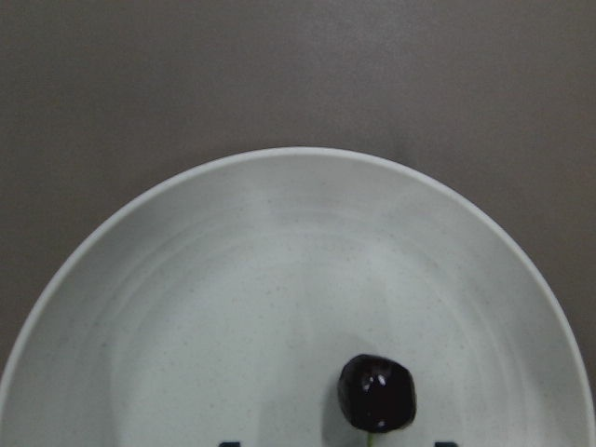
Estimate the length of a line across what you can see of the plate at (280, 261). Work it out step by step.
Actual span ≈ 17.0 cm
Edge pixels: (40, 297), (554, 297)
Span in the image = 554 - 40 = 514 px
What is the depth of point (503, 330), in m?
0.164
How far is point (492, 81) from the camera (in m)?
0.195
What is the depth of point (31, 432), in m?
0.133
